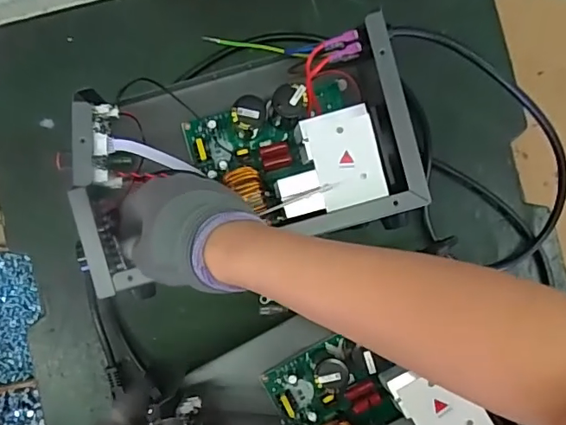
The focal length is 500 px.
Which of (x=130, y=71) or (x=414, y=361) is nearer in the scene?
(x=414, y=361)

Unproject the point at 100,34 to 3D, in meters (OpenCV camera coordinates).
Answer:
(-0.211, -0.202, 0.573)

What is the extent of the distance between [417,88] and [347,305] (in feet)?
1.07

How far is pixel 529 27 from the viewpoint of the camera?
693 millimetres

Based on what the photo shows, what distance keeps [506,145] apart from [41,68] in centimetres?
52.3

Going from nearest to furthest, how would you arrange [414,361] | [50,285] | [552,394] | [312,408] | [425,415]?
[552,394]
[414,361]
[425,415]
[312,408]
[50,285]

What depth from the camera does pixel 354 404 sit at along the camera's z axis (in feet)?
1.48

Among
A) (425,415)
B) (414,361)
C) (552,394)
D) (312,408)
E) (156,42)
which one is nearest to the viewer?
(552,394)

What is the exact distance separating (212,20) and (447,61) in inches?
10.27

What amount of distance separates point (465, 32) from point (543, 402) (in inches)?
18.01

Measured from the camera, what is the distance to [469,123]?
1.921 ft

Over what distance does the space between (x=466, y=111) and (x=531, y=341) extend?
0.36m

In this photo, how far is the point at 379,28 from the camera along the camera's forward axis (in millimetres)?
422

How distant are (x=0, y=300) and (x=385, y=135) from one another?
498 millimetres

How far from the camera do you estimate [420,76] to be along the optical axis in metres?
0.57

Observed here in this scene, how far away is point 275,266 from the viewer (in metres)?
0.33

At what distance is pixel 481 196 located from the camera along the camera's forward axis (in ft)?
1.93

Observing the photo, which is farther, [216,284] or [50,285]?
[50,285]

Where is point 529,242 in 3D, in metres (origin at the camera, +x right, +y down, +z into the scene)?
(0.260, 0.035, 0.579)

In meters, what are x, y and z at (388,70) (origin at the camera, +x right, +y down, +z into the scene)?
(0.079, -0.109, 0.420)

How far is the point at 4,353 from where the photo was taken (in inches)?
22.78

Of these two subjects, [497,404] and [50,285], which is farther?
[50,285]

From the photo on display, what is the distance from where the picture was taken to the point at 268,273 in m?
0.33
